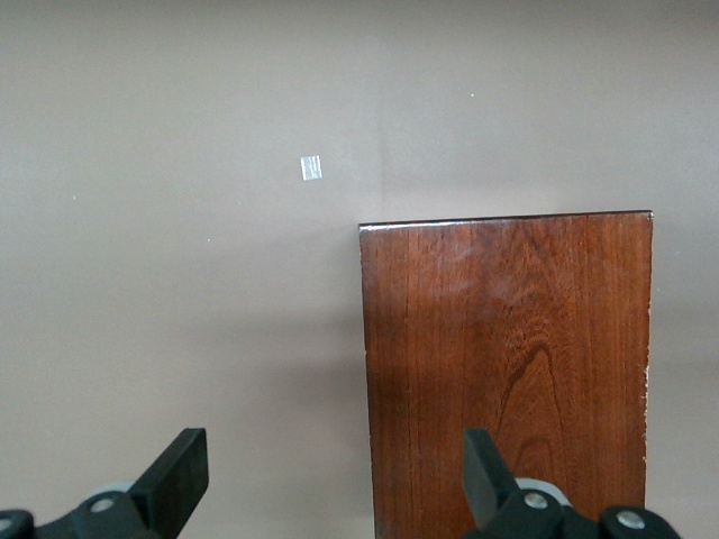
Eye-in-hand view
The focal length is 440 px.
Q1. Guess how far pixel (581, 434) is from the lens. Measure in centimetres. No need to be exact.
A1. approx. 40 centimetres

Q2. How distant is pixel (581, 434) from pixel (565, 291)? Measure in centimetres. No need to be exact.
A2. approx. 13 centimetres

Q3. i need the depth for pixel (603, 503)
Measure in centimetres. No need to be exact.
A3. approx. 41 centimetres

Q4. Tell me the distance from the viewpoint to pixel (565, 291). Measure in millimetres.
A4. approx. 380 millimetres

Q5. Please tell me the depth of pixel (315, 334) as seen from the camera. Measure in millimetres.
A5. approx. 593 millimetres

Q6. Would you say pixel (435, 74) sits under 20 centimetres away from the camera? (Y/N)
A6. N

